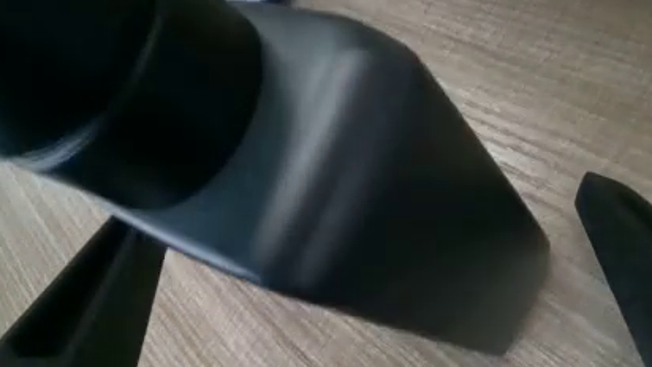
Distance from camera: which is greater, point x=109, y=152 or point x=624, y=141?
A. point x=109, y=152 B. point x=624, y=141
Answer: B
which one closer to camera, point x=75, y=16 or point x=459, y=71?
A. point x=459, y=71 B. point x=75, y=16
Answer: B
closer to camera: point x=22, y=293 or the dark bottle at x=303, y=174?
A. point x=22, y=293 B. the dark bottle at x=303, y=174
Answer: B
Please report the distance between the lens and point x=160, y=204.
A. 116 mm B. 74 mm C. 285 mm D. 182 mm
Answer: B
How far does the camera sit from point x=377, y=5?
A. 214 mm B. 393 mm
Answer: A
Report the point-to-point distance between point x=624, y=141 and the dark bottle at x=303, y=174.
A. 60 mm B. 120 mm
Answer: B
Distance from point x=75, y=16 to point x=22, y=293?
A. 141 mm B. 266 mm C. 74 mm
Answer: B
